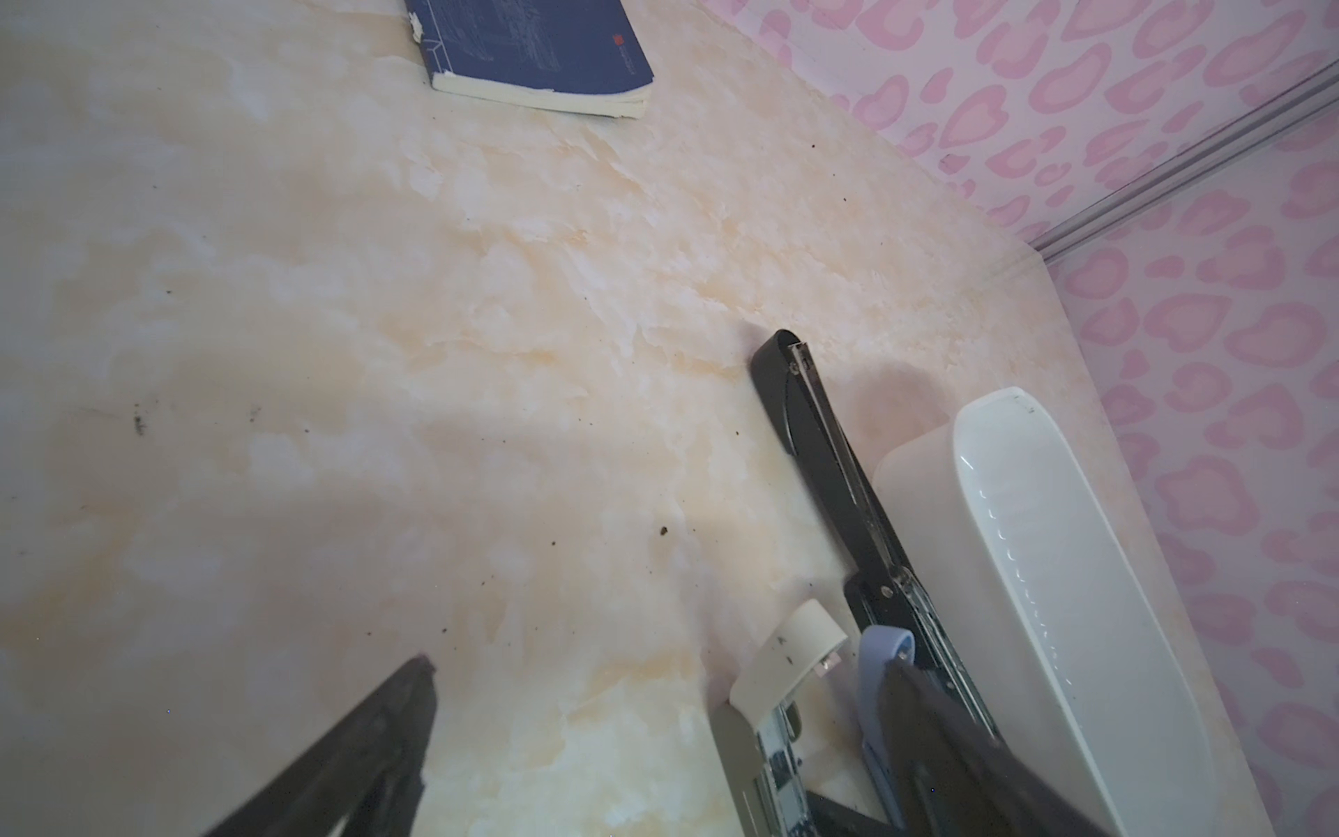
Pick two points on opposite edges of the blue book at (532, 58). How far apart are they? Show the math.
True size ≈ 12.9 cm
Endpoints: (424, 58), (646, 58)
Apparent size = 646 - 424 = 222 px
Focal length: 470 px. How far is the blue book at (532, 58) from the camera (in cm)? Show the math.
Distance from the camera = focal length × true size / apparent size = 470 × 12.9 / 222 = 27.3 cm
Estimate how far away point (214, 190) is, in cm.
17.0
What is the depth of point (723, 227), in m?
0.320
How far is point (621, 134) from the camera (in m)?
0.298
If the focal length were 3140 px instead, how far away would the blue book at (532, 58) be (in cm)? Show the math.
Distance from the camera = focal length × true size / apparent size = 3140 × 12.9 / 222 = 182.5 cm
